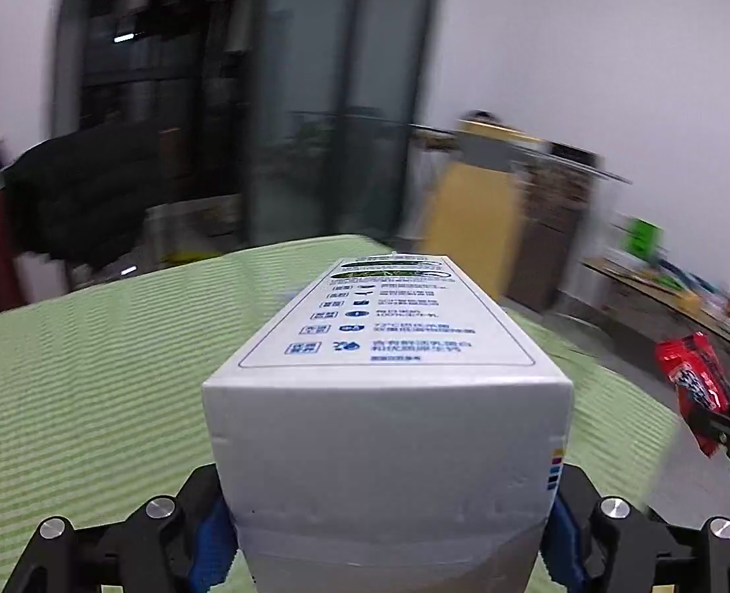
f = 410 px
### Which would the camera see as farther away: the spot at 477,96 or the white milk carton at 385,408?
spot at 477,96

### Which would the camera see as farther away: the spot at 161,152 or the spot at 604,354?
spot at 604,354

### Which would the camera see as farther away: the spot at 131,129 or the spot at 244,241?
spot at 244,241

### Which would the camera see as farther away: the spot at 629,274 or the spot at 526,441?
spot at 629,274

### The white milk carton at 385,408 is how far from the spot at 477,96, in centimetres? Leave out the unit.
308

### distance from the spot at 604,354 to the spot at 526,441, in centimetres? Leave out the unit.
230

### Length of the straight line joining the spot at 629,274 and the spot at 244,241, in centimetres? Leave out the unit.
214

